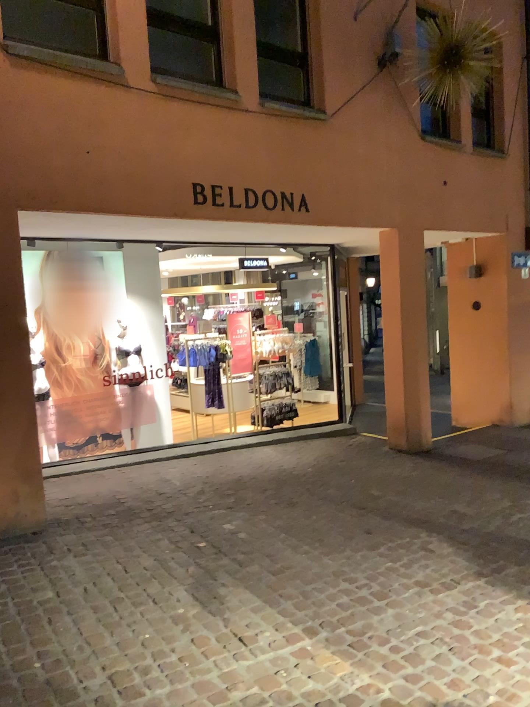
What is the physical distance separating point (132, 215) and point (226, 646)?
3106mm

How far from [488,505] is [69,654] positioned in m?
3.42

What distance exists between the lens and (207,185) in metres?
4.92

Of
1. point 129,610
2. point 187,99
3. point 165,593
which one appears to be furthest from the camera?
point 187,99

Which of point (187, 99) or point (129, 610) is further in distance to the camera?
point (187, 99)

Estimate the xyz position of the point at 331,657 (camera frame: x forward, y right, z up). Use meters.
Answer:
(2.61, 0.30, -1.39)

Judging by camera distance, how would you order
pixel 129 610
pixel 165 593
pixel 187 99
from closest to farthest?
1. pixel 129 610
2. pixel 165 593
3. pixel 187 99

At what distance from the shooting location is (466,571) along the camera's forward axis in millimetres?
3525

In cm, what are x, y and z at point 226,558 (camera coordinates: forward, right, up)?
(364, -23, -132)

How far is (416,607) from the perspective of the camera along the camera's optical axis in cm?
308

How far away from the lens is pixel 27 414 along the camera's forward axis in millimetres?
3998

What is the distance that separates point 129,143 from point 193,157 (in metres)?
0.58

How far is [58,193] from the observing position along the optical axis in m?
4.11

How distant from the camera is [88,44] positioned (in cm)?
419

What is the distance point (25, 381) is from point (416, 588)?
2.81 m

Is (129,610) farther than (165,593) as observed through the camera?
No

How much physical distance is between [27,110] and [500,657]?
4.19m

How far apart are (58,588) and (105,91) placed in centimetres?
339

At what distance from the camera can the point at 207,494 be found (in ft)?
16.1

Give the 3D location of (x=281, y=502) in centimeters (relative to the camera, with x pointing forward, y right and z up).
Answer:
(473, 14, -127)

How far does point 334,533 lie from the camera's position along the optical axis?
162 inches

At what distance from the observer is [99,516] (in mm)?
4277
